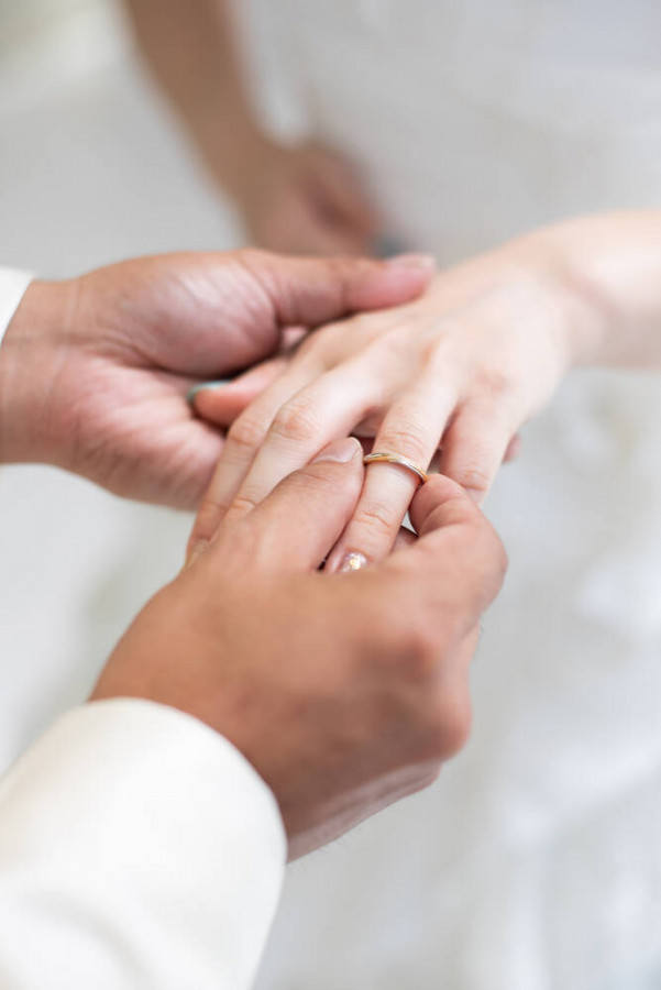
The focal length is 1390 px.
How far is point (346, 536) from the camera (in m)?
0.409
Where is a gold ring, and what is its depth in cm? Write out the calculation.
Position in the image: (396, 461)
Edge pixels: (367, 454), (426, 473)
Size in pixels = √((426 − 367)² + (473 − 454)²) = 62 px
Real size ≈ 1.9 cm
Distance from the camera = focal length × real size ÷ size in pixels = 1390 × 1.9 ÷ 62 = 42.6 cm
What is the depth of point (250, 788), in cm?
35.8
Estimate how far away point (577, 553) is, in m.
0.575
